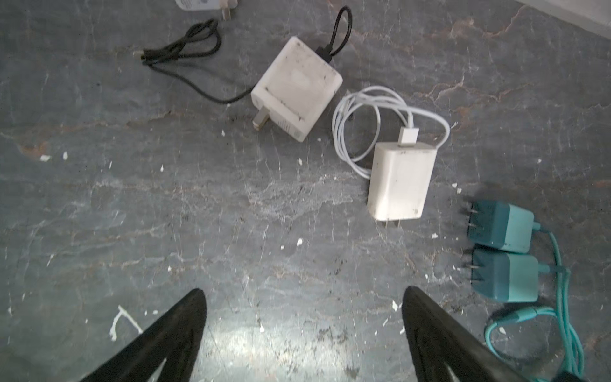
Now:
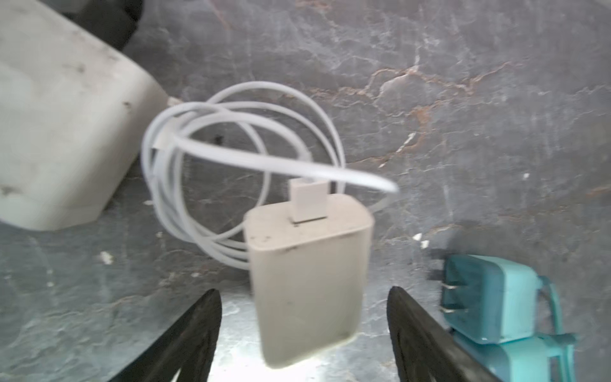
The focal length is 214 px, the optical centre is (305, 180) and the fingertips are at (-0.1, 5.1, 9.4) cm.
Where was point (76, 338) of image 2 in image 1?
[286, 194]
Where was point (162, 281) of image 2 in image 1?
[321, 178]
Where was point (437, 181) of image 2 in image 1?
[471, 154]
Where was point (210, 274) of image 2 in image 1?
[341, 180]
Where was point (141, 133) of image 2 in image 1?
[335, 104]
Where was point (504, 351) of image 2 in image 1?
[506, 255]
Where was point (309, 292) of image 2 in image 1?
[403, 176]
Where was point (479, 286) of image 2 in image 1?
[492, 212]
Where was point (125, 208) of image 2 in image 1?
[309, 140]
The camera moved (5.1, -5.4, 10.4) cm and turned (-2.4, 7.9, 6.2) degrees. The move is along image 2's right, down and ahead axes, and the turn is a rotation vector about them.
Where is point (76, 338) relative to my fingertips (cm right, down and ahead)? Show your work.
Match in image 1: (286, 194)
Lens distortion: small
Without the rotation = (286, 194) rotated by (2.4, -7.9, -6.2) degrees = (257, 189)
Shift in x = 257 - 76 = 181 px
Pixels from centre = 257 - 305 = -48 px
Depth = (focal length · move right - pixels from centre · move ahead) / shift = (214 · 5.1 - (-48) · 10.4) / 181 = (1091.4 - (-499.2)) / 181 = 1590.6 / 181 = 8.8 cm
Right of the camera ≈ -9.4 cm
Down from the camera ≈ 6.1 cm
Offset = (right, down, depth) - fingertips = (-9.4, 6.1, 8.8) - (-0.1, 5.1, 9.4) = (-9.3, 1.0, -0.6) cm
Between the fingers? no
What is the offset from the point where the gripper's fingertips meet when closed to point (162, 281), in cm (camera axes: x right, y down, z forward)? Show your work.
Match in image 1: (321, 178)
Lens distortion: small
Without the rotation = (321, 178) rotated by (2.4, -7.9, -6.2) degrees = (291, 169)
Shift in x = 291 - 162 = 129 px
Pixels from centre = 291 - 305 = -14 px
Depth = (focal length · move right - pixels from centre · move ahead) / shift = (214 · 5.1 - (-14) · 10.4) / 129 = (1091.4 - (-145.6)) / 129 = 1237 / 129 = 9.6 cm
Right of the camera ≈ -6.5 cm
Down from the camera ≈ 4.3 cm
Offset = (right, down, depth) - fingertips = (-6.5, 4.3, 9.6) - (-0.1, 5.1, 9.4) = (-6.4, -0.8, 0.2) cm
Between the fingers? no
